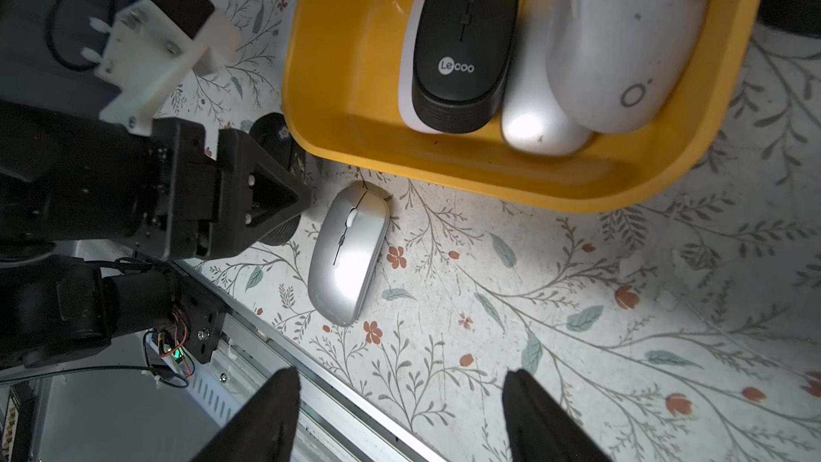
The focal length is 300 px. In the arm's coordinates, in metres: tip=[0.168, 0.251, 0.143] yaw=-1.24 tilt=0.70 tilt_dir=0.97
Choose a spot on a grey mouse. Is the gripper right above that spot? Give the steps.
Grey mouse: at (352, 233)
Going straight down, the gripper lands at: (493, 303)
Offset right in the picture ≈ -0.106 m
Offset up in the picture ≈ 0.047 m
Picture right, in the arm's axes = (cos(yaw), sin(yaw)) = (cos(-1.24), sin(-1.24)) = (0.325, -0.946)
Picture up, in the arm's axes = (-sin(yaw), cos(yaw)) = (0.946, 0.325)
Move = offset right * picture right + offset up * picture up = -0.106 * (0.325, -0.946) + 0.047 * (0.946, 0.325) = (0.010, 0.116) m
New position = tip + move = (0.168, 0.251) + (0.010, 0.116) = (0.178, 0.367) m
Length of the move = sqrt(0.010^2 + 0.116^2) = 0.116 m
Lined up (within 0.02 m)? 0.116 >= 0.02, so no
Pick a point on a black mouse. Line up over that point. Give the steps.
Black mouse: at (464, 39)
Going straight down, the gripper lands at: (493, 303)
Offset right in the picture ≈ -0.003 m
Offset up in the picture ≈ 0.153 m
Picture right, in the arm's axes = (cos(yaw), sin(yaw)) = (cos(-1.24), sin(-1.24)) = (0.325, -0.946)
Picture up, in the arm's axes = (-sin(yaw), cos(yaw)) = (0.946, 0.325)
Move = offset right * picture right + offset up * picture up = -0.003 * (0.325, -0.946) + 0.153 * (0.946, 0.325) = (0.144, 0.053) m
New position = tip + move = (0.168, 0.251) + (0.144, 0.053) = (0.312, 0.304) m
Length of the move = sqrt(0.144^2 + 0.053^2) = 0.153 m
Lined up already (within 0.02 m)? 0.153 >= 0.02, so no
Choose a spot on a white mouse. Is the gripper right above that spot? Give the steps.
White mouse: at (626, 21)
Going straight down, the gripper lands at: (493, 303)
Offset right in the picture ≈ 0.074 m
Offset up in the picture ≈ 0.132 m
Picture right, in the arm's axes = (cos(yaw), sin(yaw)) = (cos(-1.24), sin(-1.24)) = (0.325, -0.946)
Picture up, in the arm's axes = (-sin(yaw), cos(yaw)) = (0.946, 0.325)
Move = offset right * picture right + offset up * picture up = 0.074 * (0.325, -0.946) + 0.132 * (0.946, 0.325) = (0.149, -0.027) m
New position = tip + move = (0.168, 0.251) + (0.149, -0.027) = (0.317, 0.224) m
Length of the move = sqrt(0.149^2 + (-0.027)^2) = 0.151 m
Lined up (within 0.02 m)? 0.151 >= 0.02, so no
